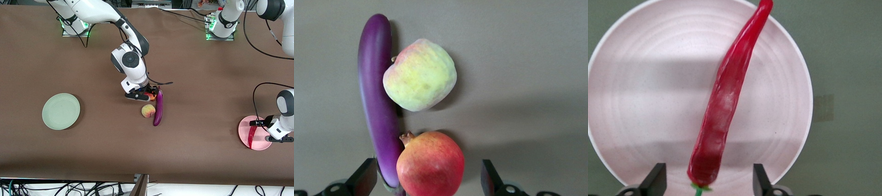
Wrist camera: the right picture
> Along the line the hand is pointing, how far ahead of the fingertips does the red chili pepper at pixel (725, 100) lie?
around 14 mm
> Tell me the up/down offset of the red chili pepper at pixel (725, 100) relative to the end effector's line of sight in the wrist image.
up 59 mm
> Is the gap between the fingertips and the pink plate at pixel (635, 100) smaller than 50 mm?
no
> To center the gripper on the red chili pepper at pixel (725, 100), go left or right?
right
